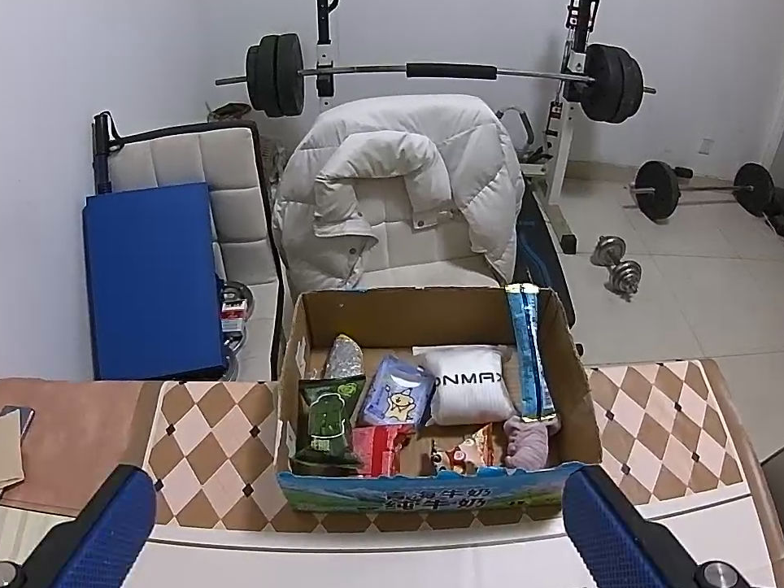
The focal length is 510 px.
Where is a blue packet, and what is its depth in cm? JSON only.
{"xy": [400, 388], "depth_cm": 61.9}
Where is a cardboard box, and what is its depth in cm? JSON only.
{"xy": [386, 318], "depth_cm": 66.4}
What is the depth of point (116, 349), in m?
1.02
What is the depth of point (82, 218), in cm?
99.1
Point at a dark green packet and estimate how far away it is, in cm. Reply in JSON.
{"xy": [328, 402], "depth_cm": 55.9}
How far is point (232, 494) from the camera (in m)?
0.56
